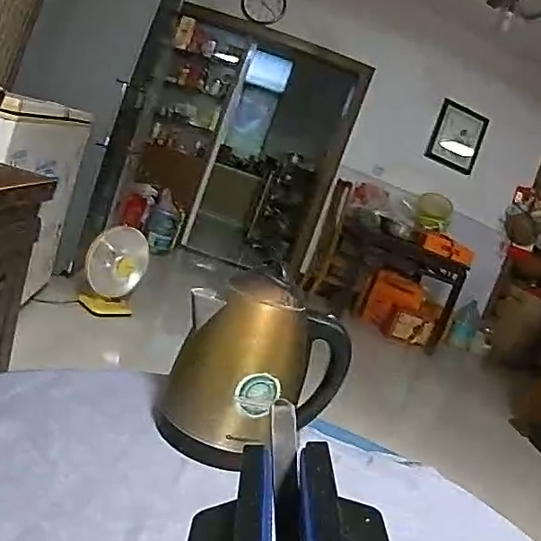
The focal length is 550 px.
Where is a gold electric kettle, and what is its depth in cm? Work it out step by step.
Location: (243, 355)
Opposite edges: (228, 467), (286, 275)
Size in pixels = √((286 - 228)² + (467 - 275)²) = 201 px
Actual size ≈ 22.5 cm
Depth = focal length · actual size / size in pixels = 550 · 22.5 / 201 = 61.6 cm
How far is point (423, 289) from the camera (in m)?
4.386
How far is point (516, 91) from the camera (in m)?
4.412
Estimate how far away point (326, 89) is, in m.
4.624
